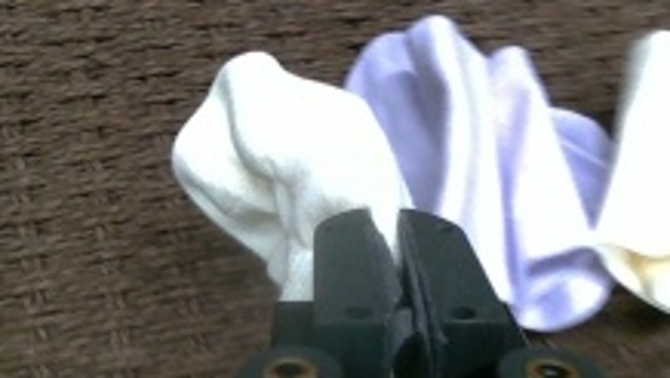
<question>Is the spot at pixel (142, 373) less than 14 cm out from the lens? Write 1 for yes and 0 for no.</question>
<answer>0</answer>
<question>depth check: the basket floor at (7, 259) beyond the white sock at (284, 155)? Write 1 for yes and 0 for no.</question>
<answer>1</answer>
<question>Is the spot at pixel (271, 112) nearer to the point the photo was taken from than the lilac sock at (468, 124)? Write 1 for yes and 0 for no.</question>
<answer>1</answer>
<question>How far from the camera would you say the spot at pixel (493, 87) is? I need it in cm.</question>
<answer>23.2 cm</answer>
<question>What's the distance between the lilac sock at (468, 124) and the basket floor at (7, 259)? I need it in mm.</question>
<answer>155 mm</answer>
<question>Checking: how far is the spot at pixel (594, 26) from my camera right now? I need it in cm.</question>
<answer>27.4 cm</answer>
